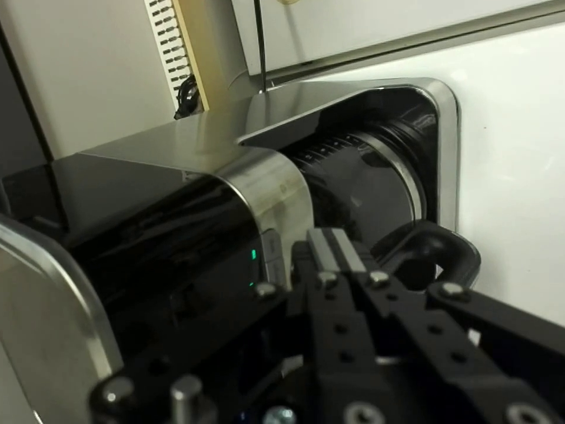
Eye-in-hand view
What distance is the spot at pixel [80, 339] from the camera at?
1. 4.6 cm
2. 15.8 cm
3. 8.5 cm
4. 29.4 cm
2
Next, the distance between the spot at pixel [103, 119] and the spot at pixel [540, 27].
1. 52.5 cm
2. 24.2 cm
1
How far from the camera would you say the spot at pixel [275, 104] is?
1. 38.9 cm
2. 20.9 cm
1
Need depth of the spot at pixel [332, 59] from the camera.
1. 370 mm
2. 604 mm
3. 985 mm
2
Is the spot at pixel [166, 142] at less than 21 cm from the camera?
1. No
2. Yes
1
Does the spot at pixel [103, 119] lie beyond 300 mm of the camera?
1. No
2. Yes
2
